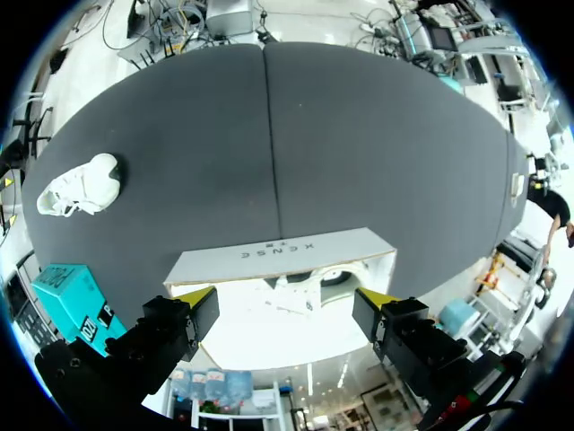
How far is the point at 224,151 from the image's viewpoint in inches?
11.08

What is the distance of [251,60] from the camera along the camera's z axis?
0.233 metres

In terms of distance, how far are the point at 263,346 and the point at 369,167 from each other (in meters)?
0.402

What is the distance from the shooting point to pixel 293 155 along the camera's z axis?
0.987 ft

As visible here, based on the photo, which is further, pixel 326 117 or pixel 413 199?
pixel 413 199

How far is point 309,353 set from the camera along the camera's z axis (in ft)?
1.129

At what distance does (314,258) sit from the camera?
0.282 m

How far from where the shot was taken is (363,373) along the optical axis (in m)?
2.301

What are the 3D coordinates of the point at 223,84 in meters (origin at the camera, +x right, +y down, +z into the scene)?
(-0.106, -0.225, 0.242)

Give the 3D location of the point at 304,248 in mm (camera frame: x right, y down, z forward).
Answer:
(28, 46, 313)

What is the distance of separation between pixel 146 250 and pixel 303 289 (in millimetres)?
323

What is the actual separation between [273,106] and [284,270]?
0.842ft

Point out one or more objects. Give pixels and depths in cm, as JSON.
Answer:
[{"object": "open white cardboard shoebox", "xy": [279, 256], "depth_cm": 29.3}]

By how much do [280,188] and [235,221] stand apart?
0.318 ft

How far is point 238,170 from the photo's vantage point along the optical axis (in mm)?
295

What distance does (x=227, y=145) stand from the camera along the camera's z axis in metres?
0.279

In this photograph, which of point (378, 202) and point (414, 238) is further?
point (414, 238)

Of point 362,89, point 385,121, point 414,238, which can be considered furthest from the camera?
point 414,238
